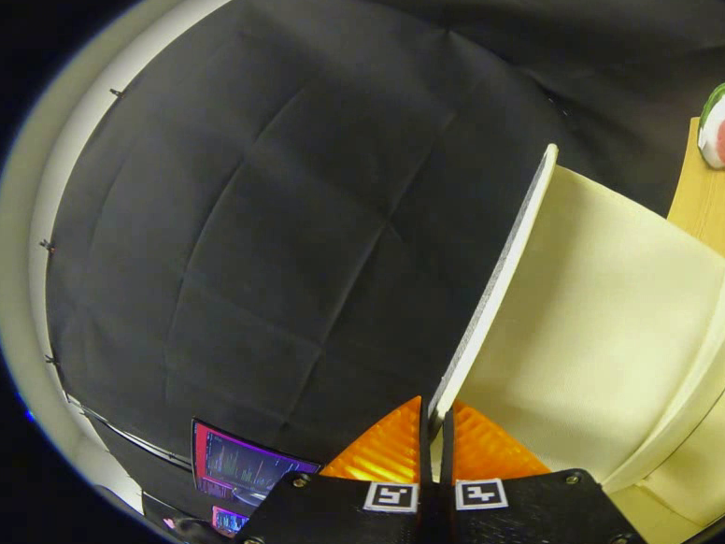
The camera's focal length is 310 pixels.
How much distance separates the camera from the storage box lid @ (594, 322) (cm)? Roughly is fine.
15 centimeters from the camera.
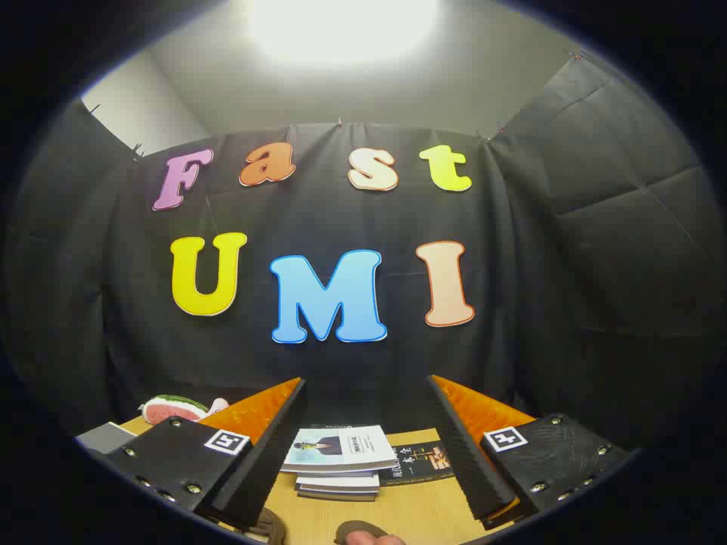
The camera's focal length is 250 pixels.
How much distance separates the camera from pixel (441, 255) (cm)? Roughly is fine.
80 centimeters from the camera.
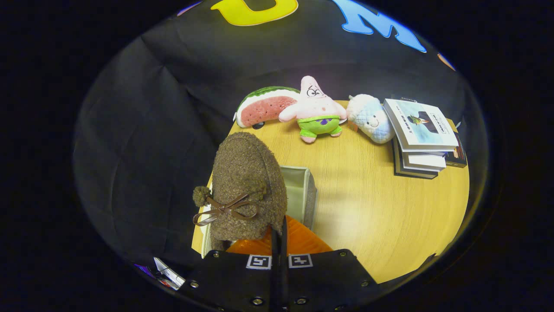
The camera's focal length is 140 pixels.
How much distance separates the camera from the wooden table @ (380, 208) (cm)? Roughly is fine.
30 centimeters from the camera.
